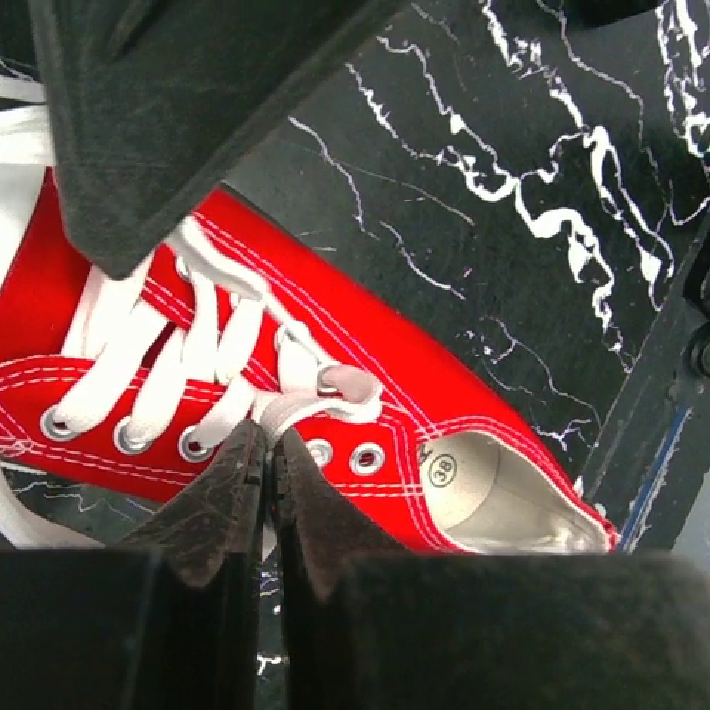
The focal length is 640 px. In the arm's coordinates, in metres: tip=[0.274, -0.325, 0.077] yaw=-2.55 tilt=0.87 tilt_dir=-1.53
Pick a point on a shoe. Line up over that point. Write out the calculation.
Shoe: pixel (374, 355)
Spot straight below the gripper: (168, 390)
Gap right in the image ≈ 0.034 m
Gap up in the image ≈ 0.017 m
Image right, in the arm's axes = (cos(yaw), sin(yaw)) = (cos(-2.55), sin(-2.55)) = (-0.830, -0.558)
Image up, in the arm's axes = (-sin(yaw), cos(yaw)) = (0.558, -0.830)
Move = gap right · image right + gap up · image up = 0.034 · (-0.830, -0.558) + 0.017 · (0.558, -0.830) = (-0.019, -0.033) m
Goal = tip + move = (0.274, -0.325) + (-0.019, -0.033) = (0.255, -0.358) m
Length of the move = √((-0.019)² + (-0.033)²) = 0.038 m
Lined up before moving (within 0.02 m)? 0.038 ≥ 0.02, so no
